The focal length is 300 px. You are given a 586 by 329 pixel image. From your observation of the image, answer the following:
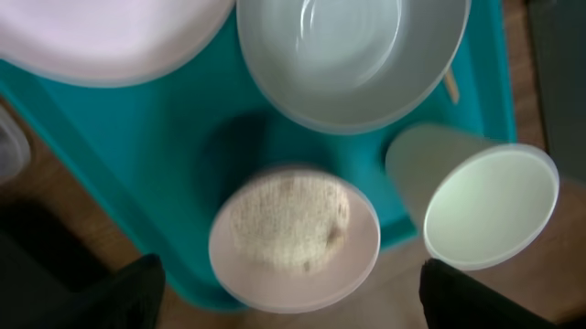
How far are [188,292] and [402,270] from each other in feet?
0.671

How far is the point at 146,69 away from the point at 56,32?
5.6cm

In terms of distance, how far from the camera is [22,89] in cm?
18.8

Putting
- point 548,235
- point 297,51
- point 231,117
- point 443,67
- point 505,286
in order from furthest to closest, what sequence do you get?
point 505,286 → point 548,235 → point 231,117 → point 297,51 → point 443,67

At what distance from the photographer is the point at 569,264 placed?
31.1 centimetres

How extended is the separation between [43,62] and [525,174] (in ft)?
0.927

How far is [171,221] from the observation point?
24.4 cm

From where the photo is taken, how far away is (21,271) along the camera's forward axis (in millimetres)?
213

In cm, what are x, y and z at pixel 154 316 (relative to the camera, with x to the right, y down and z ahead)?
(-4.2, 4.6, 8.9)

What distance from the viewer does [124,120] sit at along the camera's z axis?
20.7cm

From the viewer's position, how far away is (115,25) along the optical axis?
0.594 feet

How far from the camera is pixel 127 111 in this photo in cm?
20.5

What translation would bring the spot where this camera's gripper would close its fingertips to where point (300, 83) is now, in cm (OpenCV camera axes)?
(0.5, -8.8, 10.3)

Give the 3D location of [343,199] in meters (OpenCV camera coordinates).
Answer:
(0.039, 0.027, 0.233)

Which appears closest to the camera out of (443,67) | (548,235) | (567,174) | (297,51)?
(443,67)

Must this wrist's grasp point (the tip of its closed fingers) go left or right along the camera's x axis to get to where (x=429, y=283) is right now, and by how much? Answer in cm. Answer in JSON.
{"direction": "right", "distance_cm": 4.2}

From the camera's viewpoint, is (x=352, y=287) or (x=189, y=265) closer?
(x=352, y=287)

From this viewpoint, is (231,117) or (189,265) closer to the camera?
(231,117)

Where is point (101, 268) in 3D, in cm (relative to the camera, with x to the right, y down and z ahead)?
(-16.8, 9.0, 25.7)

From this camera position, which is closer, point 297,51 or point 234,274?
point 297,51

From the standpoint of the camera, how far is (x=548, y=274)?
0.315m

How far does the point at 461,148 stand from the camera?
16.1 centimetres

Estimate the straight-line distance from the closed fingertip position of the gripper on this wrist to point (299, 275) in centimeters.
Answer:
16.3

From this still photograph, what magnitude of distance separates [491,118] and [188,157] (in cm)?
23.1

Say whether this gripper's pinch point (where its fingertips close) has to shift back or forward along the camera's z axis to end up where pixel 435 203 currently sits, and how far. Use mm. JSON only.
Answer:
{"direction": "forward", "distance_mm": 61}

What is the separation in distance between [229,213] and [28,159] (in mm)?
150

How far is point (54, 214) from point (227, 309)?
0.164m
